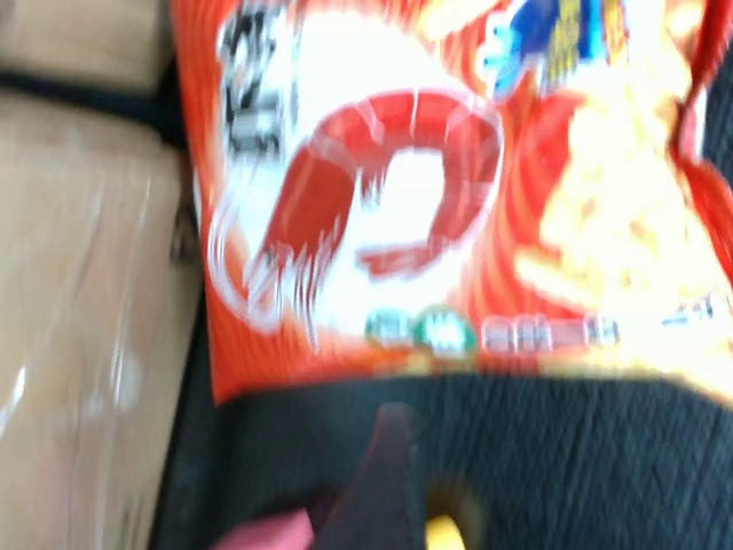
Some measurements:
The distance between the lens and the surface at (236,402) is 31.4 cm.
Seen from the camera, the surface at (228,463) lies at a depth of 31.7 cm.
In camera coordinates, the surface at (613,415) has a depth of 25.3 cm.
The photo places the surface at (716,422) at a depth of 24.1 cm.
